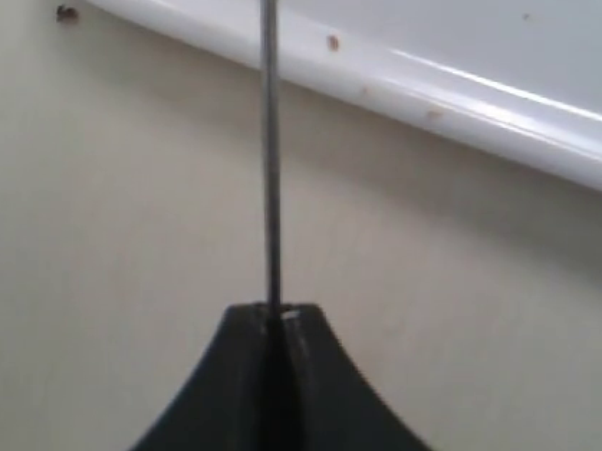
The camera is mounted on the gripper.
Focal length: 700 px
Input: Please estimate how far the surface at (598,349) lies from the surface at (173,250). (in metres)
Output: 0.099
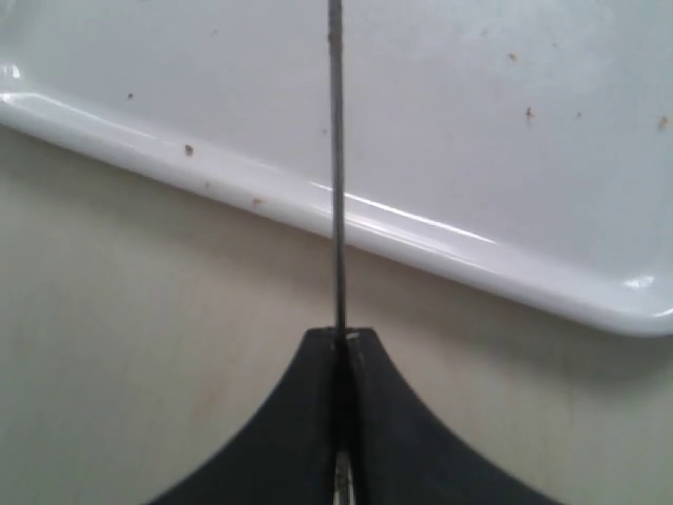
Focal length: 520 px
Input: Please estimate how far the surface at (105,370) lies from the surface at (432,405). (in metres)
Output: 0.101
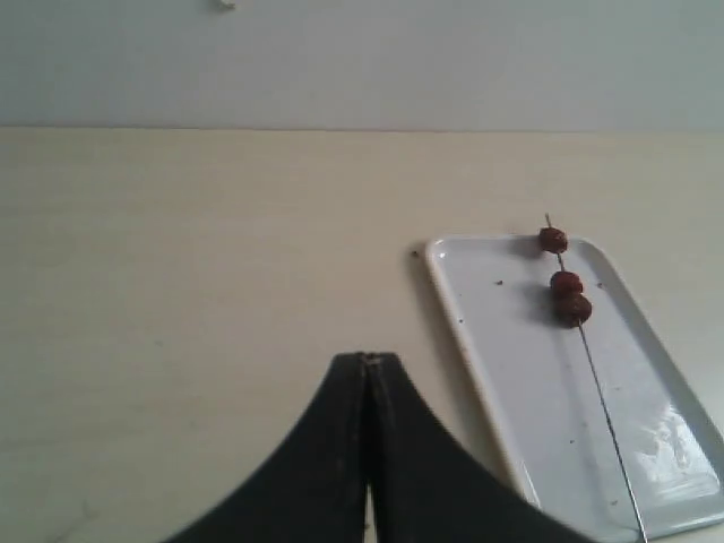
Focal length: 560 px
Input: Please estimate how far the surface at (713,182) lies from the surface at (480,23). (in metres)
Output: 0.397
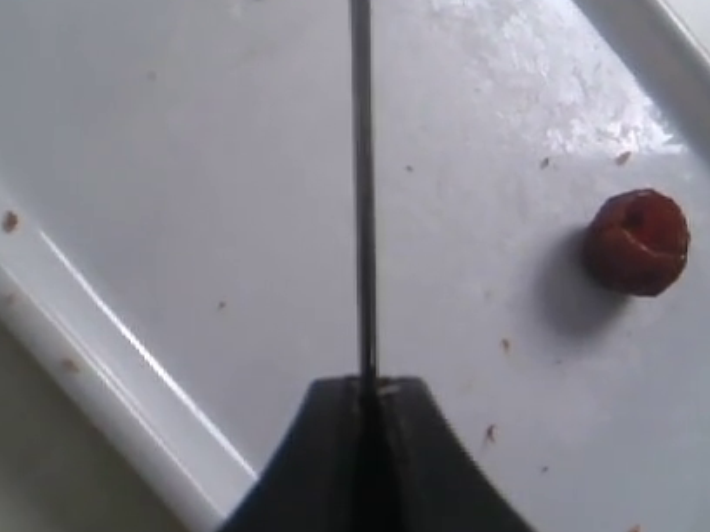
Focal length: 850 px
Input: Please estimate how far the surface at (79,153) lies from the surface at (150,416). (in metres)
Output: 0.057
